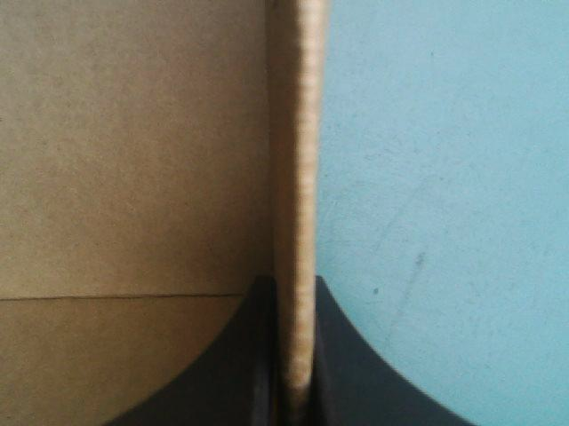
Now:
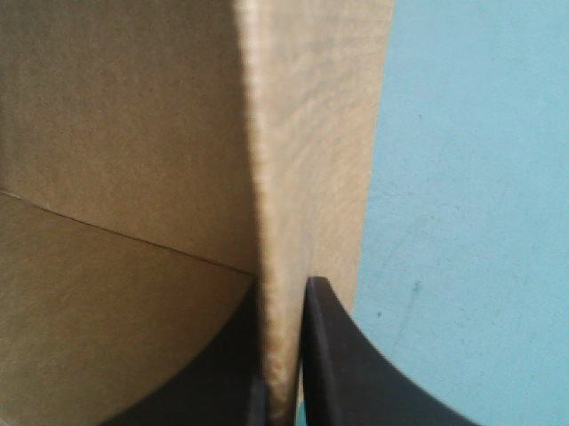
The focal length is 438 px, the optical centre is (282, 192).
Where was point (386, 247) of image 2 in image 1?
[386, 213]
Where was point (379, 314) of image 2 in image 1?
[375, 291]
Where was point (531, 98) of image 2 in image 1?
[566, 31]
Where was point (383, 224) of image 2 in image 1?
[384, 187]
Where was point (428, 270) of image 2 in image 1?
[435, 239]
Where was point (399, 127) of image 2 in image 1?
[406, 68]
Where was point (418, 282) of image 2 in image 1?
[422, 254]
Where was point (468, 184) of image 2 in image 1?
[485, 137]
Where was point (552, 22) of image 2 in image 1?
out of view
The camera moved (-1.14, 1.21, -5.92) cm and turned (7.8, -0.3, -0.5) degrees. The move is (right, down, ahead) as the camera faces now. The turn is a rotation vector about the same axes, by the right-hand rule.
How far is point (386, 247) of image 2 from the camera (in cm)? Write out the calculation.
Same point in image 1: (386, 213)
Lens distortion: small
With the camera's turn undone = (386, 213) rotated by (-7.8, 0.3, 0.5) degrees = (390, 275)
Shift in y = 275 - 247 = 28 px
Pixels from centre = 275 - 192 = 83 px
Depth = (focal length * move down - pixels from centre * move ahead) / shift = (438 * 1.21 - 83 * (-5.92)) / 28 = (529.98 - (-491.36)) / 28 = 1021.34 / 28 = 36.5 cm
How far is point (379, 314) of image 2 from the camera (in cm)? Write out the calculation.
Same point in image 1: (375, 291)
Lens distortion: small
With the camera's turn undone = (375, 291) rotated by (-7.8, 0.3, 0.5) degrees = (380, 357)
Shift in y = 357 - 314 = 43 px
Pixels from centre = 357 - 192 = 165 px
Depth = (focal length * move down - pixels from centre * move ahead) / shift = (438 * 1.21 - 165 * (-5.92)) / 43 = (529.98 - (-976.8)) / 43 = 1506.78 / 43 = 35.0 cm
